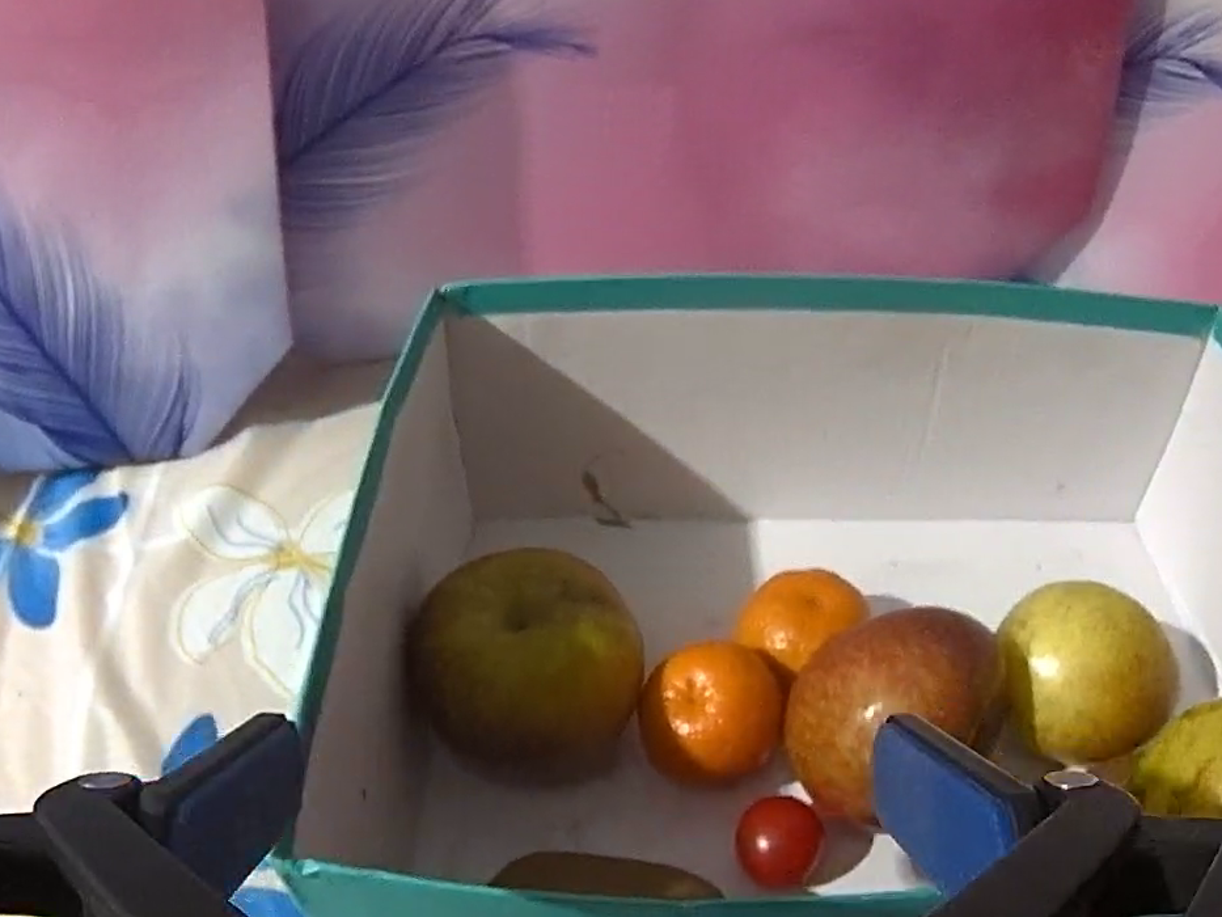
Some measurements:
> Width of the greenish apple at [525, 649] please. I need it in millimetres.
roughly 66 millimetres
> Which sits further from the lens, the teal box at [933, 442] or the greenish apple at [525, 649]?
the teal box
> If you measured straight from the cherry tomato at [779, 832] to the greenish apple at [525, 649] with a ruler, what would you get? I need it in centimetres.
roughly 8.8 centimetres
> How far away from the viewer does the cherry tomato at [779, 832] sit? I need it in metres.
roughly 0.258 metres
